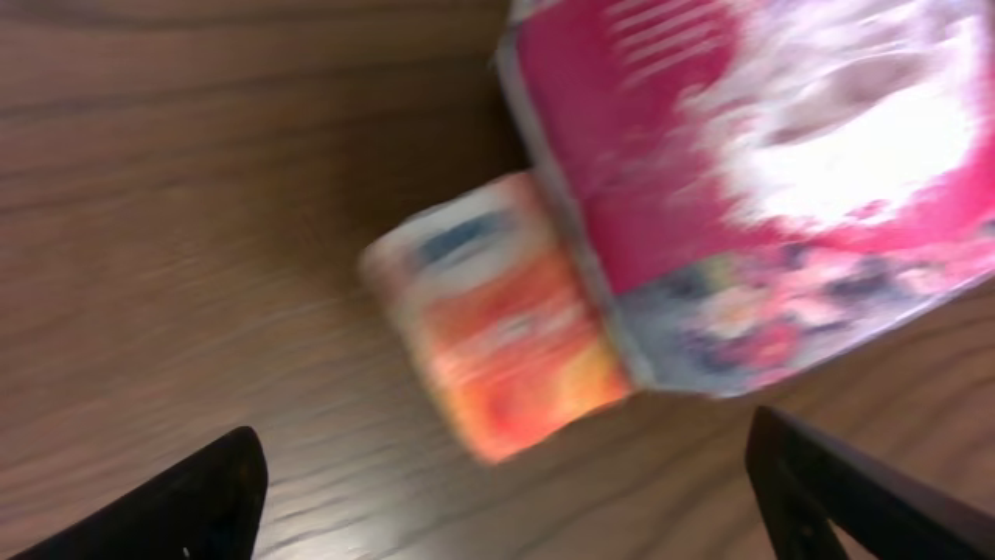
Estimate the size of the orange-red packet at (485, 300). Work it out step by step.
Actual span: about 7.1 cm
Edges: (439, 207), (551, 431)
Span in the image = sqrt((551 - 439)^2 + (431 - 207)^2) = 250 px
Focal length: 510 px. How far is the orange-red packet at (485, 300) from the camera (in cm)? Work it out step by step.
Distance from the camera = focal length * actual span / span in the image = 510 * 7.1 / 250 = 14.5 cm
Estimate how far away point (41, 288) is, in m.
0.150
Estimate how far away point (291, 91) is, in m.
0.160
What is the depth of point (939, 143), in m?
0.123
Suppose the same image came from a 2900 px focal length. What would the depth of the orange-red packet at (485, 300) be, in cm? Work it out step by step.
Distance from the camera = focal length * actual span / span in the image = 2900 * 7.1 / 250 = 82.4 cm
